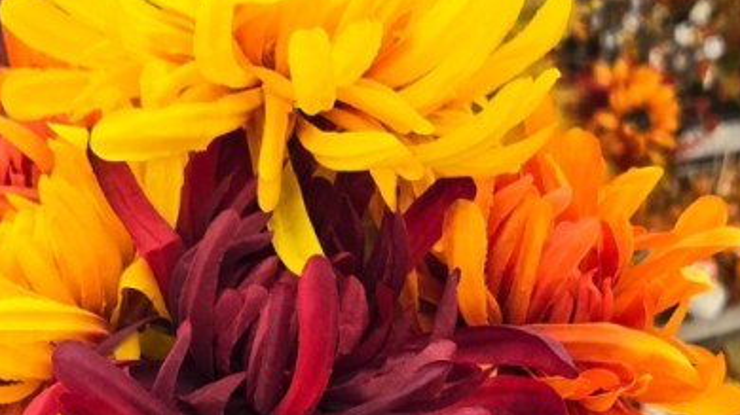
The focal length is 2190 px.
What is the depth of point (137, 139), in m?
0.469
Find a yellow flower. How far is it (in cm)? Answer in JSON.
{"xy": [293, 54], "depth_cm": 46.0}
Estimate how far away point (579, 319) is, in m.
0.493
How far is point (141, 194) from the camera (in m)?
0.487
